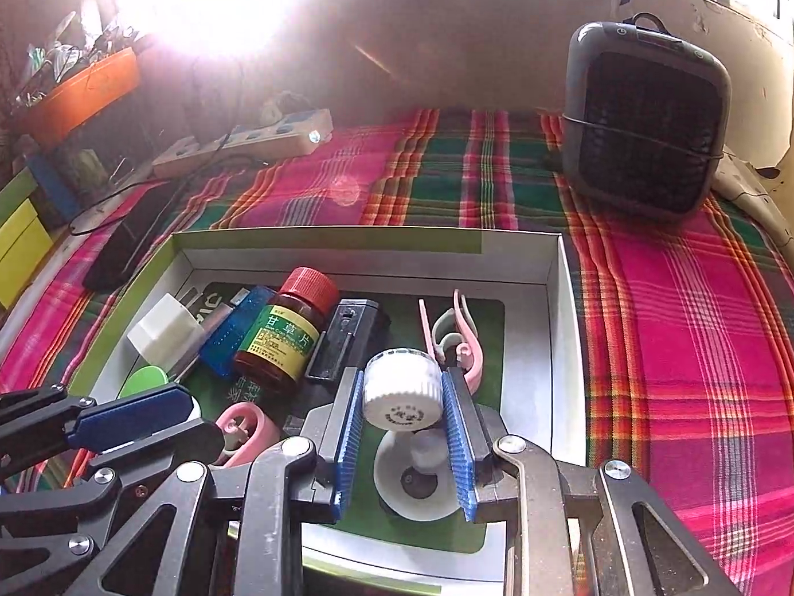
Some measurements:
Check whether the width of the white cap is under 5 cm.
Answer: yes
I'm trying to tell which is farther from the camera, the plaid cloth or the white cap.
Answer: the plaid cloth
